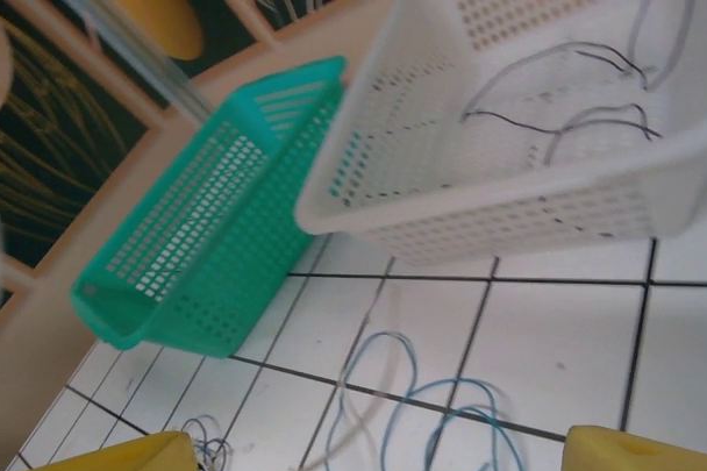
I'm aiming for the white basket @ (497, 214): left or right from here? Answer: From what I can see, right.
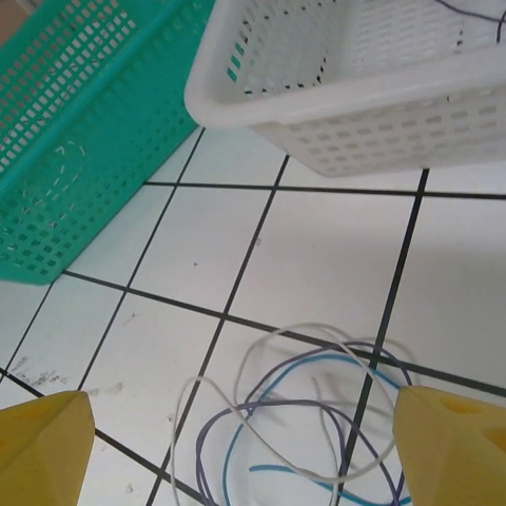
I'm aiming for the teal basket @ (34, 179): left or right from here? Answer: From what I can see, left.
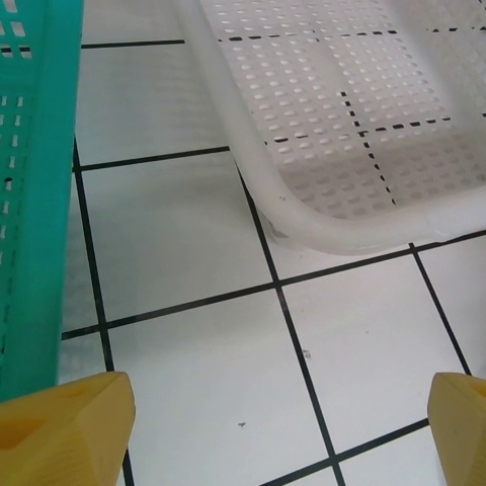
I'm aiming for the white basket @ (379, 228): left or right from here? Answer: From what I can see, right.
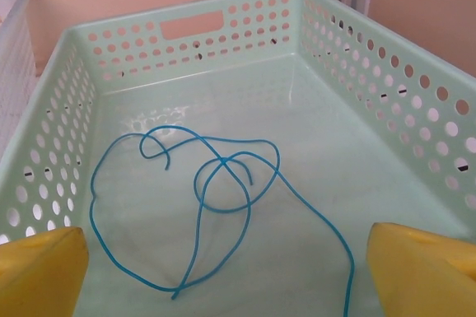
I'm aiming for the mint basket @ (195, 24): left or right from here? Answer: From what I can see, left.
